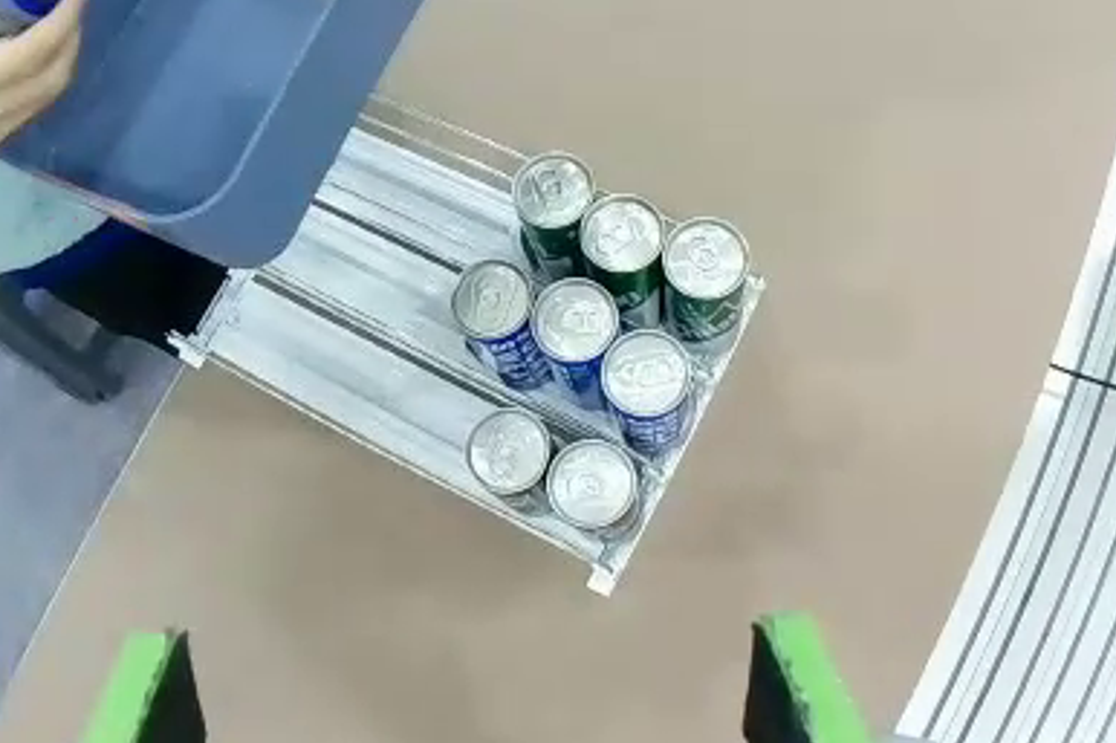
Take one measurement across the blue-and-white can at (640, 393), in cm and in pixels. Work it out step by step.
Actual size: about 5.0 cm
Endpoints: (605, 393), (692, 393)
Apparent size = 692 - 605 = 87 px
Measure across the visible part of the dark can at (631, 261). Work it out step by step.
Actual size: about 4.5 cm
Endpoints: (585, 261), (660, 261)
Apparent size = 660 - 585 = 75 px
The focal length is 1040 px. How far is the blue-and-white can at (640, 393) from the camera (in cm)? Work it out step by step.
Depth = focal length * actual size / apparent size = 1040 * 5.0 / 87 = 59.8 cm
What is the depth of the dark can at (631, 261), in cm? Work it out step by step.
Depth = focal length * actual size / apparent size = 1040 * 4.5 / 75 = 62.4 cm
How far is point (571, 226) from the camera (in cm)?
63.7
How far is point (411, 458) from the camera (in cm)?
74.2
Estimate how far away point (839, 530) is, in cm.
67.5
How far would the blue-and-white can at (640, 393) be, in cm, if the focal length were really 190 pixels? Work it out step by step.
Depth = focal length * actual size / apparent size = 190 * 5.0 / 87 = 10.9 cm
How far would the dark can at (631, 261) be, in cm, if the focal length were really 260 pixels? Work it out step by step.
Depth = focal length * actual size / apparent size = 260 * 4.5 / 75 = 15.6 cm
